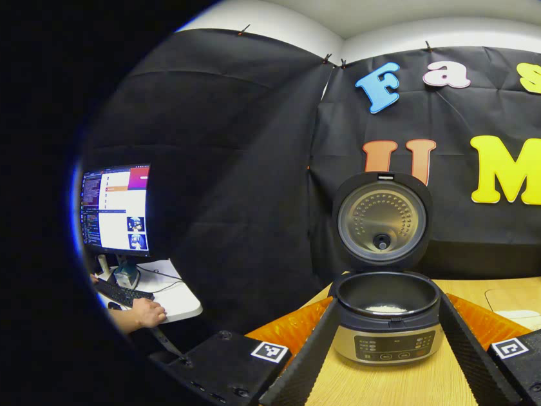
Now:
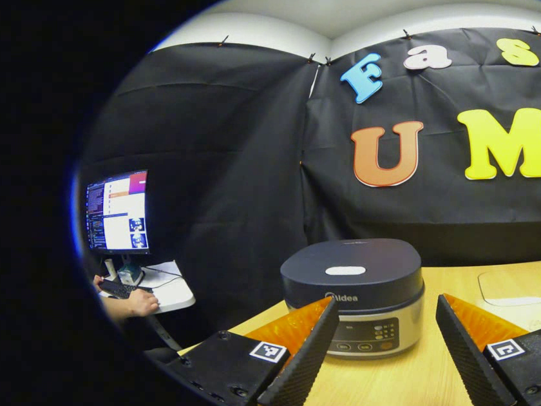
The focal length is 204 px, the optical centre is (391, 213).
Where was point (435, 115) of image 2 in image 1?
[448, 136]
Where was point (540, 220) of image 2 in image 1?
[533, 243]
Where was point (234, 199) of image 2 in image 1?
[238, 200]
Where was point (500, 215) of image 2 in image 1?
[498, 236]
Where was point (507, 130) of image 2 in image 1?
[514, 159]
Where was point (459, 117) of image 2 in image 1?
[472, 141]
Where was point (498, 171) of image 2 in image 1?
[502, 196]
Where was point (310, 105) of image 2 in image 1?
[321, 108]
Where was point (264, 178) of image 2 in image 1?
[270, 180]
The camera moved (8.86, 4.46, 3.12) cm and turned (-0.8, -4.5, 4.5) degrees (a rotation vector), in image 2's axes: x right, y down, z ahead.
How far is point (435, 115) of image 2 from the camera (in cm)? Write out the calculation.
Match in image 1: (448, 136)
Lens distortion: too large to triangulate
Depth ≈ 66.3 cm
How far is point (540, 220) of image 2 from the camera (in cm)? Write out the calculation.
Match in image 1: (533, 243)
Lens distortion: too large to triangulate
Depth ≈ 54.1 cm
